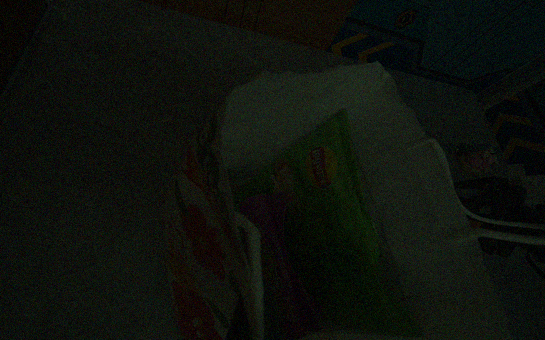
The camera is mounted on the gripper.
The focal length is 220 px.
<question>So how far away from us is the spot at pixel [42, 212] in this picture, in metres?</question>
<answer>0.270</answer>
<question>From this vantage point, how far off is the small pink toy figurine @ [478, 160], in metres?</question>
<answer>0.563</answer>
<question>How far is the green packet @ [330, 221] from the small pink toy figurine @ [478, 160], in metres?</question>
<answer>0.578</answer>
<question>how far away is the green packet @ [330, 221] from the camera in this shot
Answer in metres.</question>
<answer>0.195</answer>
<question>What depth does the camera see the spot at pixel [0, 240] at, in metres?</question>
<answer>0.247</answer>
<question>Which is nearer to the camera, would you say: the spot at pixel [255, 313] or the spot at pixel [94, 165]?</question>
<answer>spot at pixel [255, 313]</answer>
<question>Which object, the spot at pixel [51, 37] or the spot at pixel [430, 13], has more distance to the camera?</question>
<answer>spot at pixel [430, 13]</answer>
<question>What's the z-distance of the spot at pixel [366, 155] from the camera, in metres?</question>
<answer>0.202</answer>
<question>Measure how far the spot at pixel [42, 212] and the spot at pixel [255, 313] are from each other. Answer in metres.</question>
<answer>0.361</answer>
